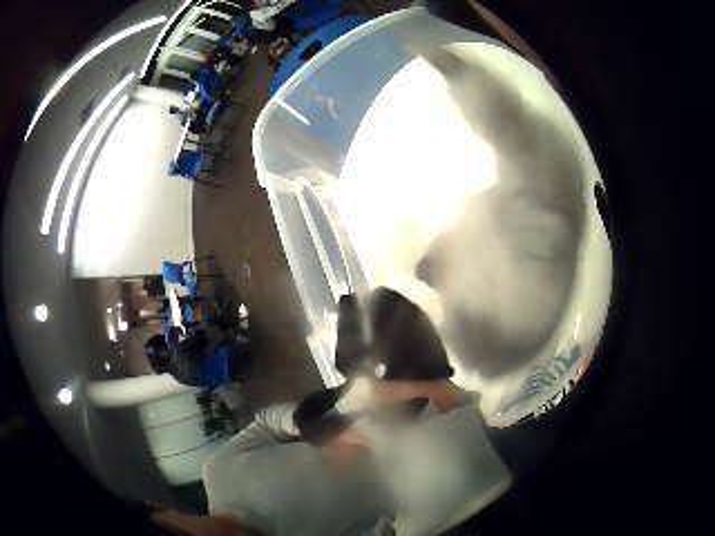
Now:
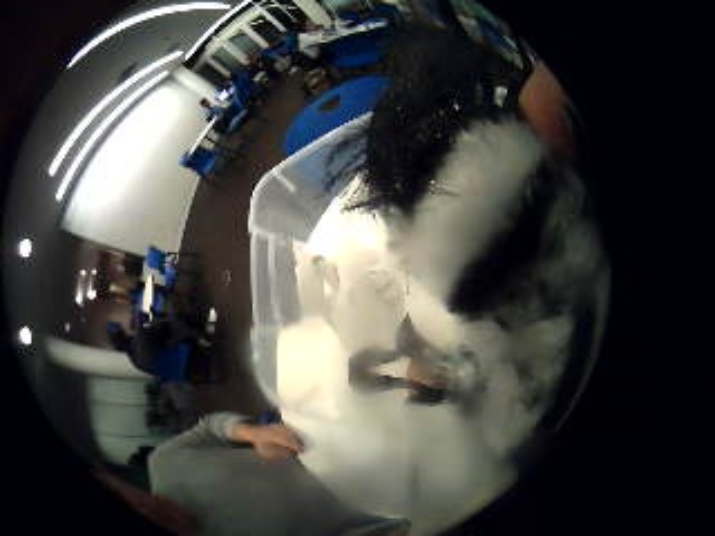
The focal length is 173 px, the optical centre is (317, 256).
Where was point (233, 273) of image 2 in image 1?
[252, 263]
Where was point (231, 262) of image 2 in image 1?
[247, 253]
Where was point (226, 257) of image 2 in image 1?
[241, 250]
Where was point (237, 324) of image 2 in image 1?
[270, 313]
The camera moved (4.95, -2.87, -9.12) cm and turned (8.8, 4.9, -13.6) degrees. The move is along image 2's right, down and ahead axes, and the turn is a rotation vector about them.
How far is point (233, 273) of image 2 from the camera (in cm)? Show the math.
Same point in image 1: (252, 263)
Lens distortion: small
With the camera's turn undone = (252, 263) rotated by (-8.8, -4.9, 13.6) degrees = (231, 272)
Parallax in x = 231 − 233 = -2 px, too small to triangulate
Estimated depth ≈ 190.9 cm
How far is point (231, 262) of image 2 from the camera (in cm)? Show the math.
Same point in image 1: (247, 253)
Lens distortion: small
With the camera's turn undone = (247, 253) rotated by (-8.8, -4.9, 13.6) degrees = (229, 261)
Parallax in x = 229 − 231 = -2 px, too small to triangulate
Estimated depth ≈ 198.8 cm
